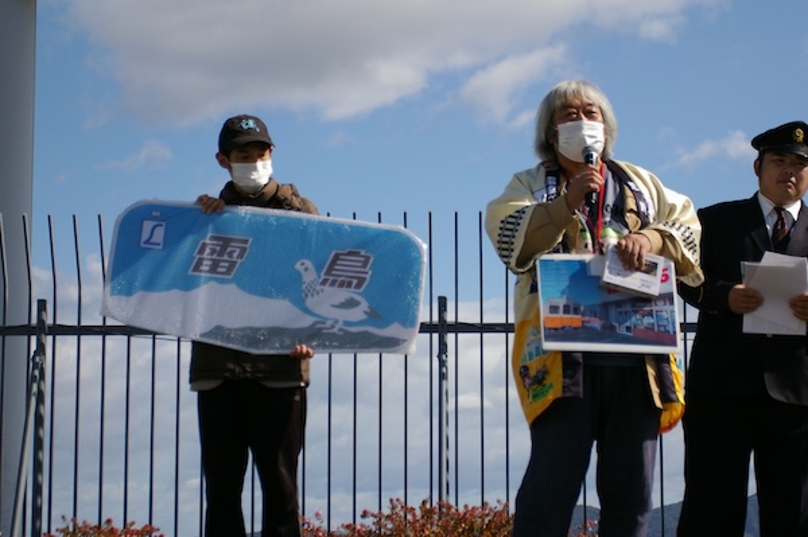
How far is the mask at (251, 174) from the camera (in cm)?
655.0
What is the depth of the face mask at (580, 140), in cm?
625.0
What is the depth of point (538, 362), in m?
6.215
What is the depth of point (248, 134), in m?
6.505
